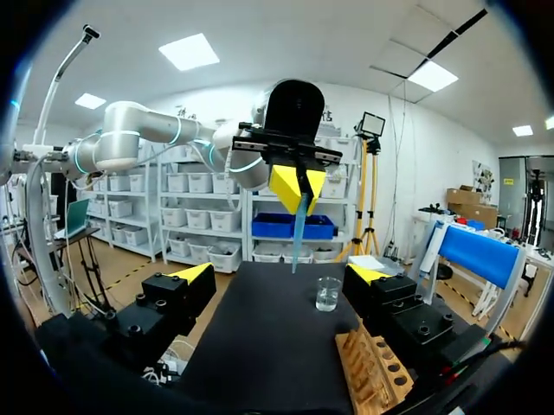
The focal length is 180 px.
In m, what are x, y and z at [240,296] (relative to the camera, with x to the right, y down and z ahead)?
(-0.123, 0.289, 0.495)

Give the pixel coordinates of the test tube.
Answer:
[298, 229]

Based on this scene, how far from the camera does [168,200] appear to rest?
7.982 ft

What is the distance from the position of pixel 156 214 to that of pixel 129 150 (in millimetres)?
2661

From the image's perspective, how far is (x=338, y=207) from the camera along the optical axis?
93.51 inches

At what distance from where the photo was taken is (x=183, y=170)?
239.0 centimetres

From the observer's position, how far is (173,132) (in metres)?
0.492

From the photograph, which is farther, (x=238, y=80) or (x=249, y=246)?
(x=238, y=80)

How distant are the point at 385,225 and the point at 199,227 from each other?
2.518m

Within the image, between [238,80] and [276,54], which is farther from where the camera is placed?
[238,80]

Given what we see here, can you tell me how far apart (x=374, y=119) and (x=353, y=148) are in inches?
15.60

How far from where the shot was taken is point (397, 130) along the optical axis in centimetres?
224.4

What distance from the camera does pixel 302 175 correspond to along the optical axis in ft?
0.551

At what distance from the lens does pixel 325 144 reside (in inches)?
72.82

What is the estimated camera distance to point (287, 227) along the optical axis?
182.5 centimetres

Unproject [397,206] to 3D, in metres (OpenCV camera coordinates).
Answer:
(1.755, 0.069, 2.338)

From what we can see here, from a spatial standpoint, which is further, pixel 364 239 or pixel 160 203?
pixel 364 239

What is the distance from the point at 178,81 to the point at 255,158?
2.850 meters
